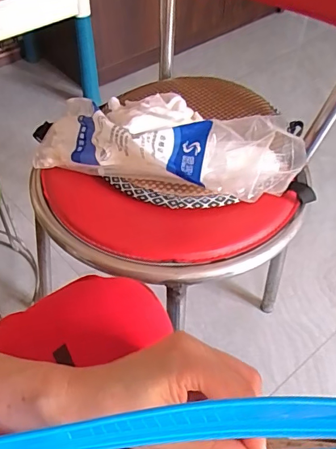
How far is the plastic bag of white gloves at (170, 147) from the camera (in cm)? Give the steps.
Edges: (54, 122), (305, 165)
True size ≈ 33.9 cm
Size in the image = √((305 - 54)² + (165 - 122)²) = 255 px
Focal length ≈ 440 px
Distance from the camera = focal length × true size / size in the image = 440 × 33.9 / 255 = 58.5 cm
